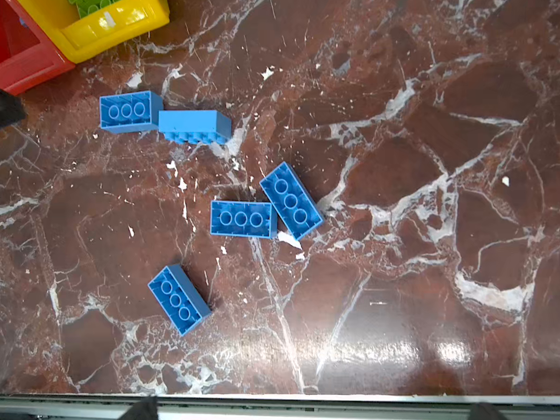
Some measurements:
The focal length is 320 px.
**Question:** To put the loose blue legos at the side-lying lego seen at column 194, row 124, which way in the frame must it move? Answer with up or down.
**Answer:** up

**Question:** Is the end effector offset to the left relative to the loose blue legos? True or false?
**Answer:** false

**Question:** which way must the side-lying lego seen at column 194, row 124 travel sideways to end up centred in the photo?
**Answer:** right

